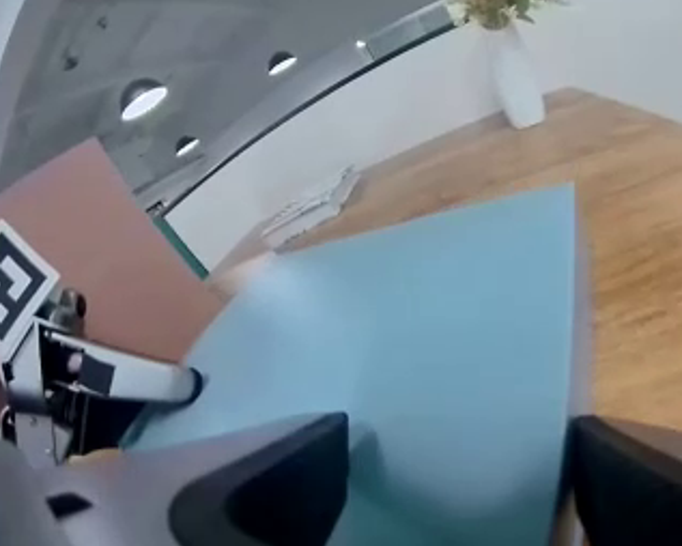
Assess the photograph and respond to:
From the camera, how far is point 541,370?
0.080 m

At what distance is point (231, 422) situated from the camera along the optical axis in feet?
0.478

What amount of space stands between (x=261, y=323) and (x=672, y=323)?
0.729 ft

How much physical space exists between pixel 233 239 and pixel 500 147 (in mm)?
962

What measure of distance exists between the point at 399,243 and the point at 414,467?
0.350ft

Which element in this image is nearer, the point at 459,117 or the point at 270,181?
the point at 459,117

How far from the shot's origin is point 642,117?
0.266 m

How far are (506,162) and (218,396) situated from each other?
0.417 meters

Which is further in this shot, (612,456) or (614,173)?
(614,173)

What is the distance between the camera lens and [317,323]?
156 mm

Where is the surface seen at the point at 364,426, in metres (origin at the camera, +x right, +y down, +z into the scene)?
(0.006, 0.052, 0.106)

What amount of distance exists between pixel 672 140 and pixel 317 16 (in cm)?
639.3

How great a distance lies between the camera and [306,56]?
5.345 m

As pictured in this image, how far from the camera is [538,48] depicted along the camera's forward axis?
1.772ft

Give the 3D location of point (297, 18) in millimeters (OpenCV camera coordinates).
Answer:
(-1049, -4324, 4943)

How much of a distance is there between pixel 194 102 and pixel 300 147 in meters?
6.361

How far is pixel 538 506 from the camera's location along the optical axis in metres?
0.057

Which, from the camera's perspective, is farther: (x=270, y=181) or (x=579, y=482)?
(x=270, y=181)

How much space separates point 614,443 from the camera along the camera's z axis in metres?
0.051

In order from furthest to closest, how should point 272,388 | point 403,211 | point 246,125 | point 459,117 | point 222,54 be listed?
point 246,125 > point 222,54 > point 459,117 > point 403,211 > point 272,388

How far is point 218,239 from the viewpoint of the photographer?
1.201 metres

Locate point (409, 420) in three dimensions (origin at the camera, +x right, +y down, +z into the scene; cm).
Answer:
(1.9, 4.7, 9.7)

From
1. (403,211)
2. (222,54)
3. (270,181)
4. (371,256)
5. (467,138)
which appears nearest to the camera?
(371,256)
